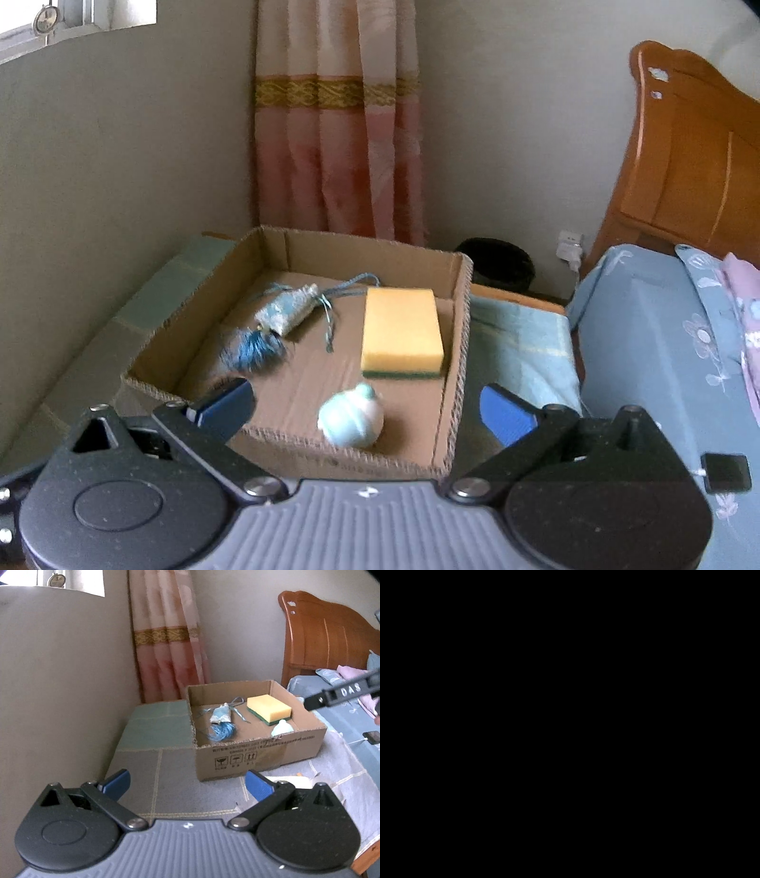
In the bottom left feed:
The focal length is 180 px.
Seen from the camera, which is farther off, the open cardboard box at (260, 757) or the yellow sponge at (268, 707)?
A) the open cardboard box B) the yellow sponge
B

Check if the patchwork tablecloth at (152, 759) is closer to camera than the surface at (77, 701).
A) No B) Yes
A

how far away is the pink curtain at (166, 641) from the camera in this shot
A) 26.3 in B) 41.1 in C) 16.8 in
A

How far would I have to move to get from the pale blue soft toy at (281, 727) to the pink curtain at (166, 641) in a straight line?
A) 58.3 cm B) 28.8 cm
A

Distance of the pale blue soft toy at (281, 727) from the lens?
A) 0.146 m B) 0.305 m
B

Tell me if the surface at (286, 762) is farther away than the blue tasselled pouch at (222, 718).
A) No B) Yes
A

